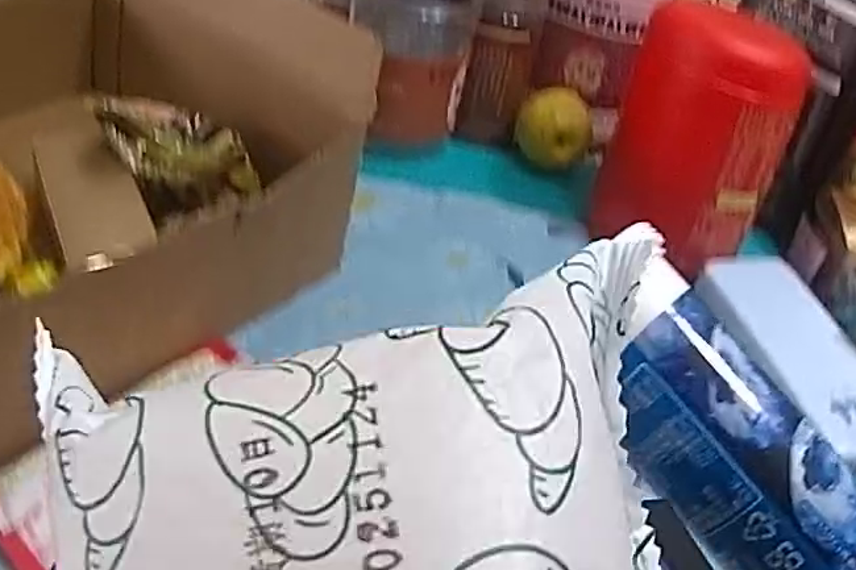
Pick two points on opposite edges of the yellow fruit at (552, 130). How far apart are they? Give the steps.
Real span: about 5.8 cm
Edges: (552, 87), (552, 171)
Span in the image = 171 - 87 = 84 px
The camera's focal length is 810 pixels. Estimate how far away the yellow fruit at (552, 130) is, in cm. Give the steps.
Depth = focal length * real span / span in the image = 810 * 5.8 / 84 = 55.9 cm
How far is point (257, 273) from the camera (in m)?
0.353
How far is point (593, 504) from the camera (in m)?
0.080
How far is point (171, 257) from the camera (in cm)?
29.4
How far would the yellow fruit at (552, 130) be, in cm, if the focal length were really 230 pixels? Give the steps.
Depth = focal length * real span / span in the image = 230 * 5.8 / 84 = 15.9 cm
